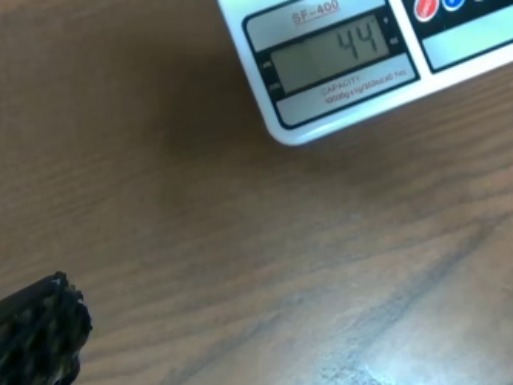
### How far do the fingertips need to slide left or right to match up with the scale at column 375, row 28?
right 0.029 meters

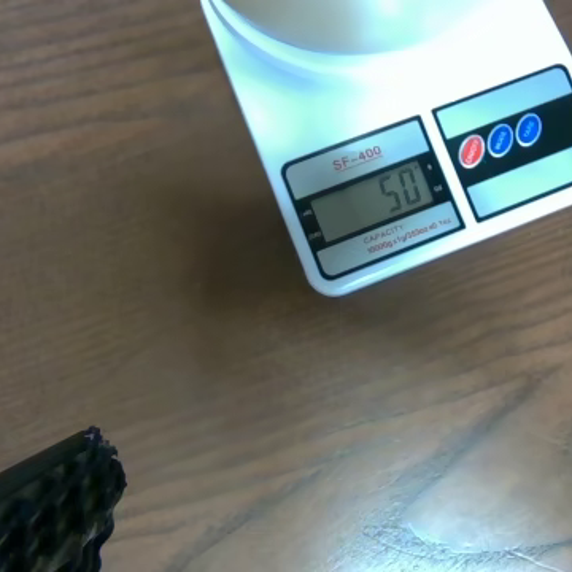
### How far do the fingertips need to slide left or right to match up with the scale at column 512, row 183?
right 0.072 meters

